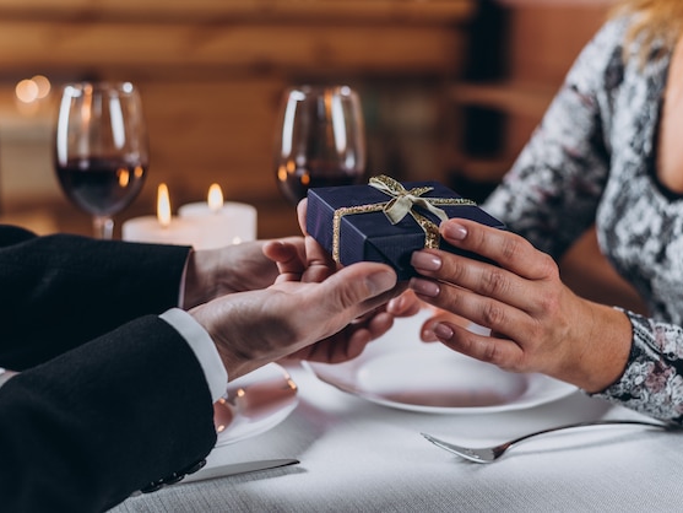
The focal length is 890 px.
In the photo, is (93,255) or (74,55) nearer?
(93,255)

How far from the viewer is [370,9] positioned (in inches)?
136

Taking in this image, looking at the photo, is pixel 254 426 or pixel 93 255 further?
pixel 93 255

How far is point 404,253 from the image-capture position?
0.73 m

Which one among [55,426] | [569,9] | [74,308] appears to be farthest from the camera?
[569,9]

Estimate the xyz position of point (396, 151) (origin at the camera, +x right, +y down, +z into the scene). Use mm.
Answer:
(242, -459, 3899)

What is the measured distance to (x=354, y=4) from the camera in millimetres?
3439

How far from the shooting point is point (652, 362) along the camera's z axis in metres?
0.85

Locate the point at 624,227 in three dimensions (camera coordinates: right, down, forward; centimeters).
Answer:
(41, -4, 129)

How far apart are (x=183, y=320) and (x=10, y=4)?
2793 mm

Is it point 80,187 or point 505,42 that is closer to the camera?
point 80,187

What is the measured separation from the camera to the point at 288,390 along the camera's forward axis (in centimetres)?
83

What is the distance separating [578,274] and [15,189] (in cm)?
211

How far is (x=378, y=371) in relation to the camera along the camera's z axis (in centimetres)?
92

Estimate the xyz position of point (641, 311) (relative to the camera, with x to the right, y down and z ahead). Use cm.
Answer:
(88, 16, 259)

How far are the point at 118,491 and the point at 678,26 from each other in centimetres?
110

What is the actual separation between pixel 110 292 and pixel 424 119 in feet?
10.2

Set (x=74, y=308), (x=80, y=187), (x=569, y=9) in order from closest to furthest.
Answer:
(x=74, y=308) < (x=80, y=187) < (x=569, y=9)

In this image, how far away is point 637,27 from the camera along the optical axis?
137 centimetres

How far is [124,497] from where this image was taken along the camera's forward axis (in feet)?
2.07

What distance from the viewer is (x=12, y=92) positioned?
323cm

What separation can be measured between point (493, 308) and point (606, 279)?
234 centimetres

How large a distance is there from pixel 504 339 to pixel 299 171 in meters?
0.42
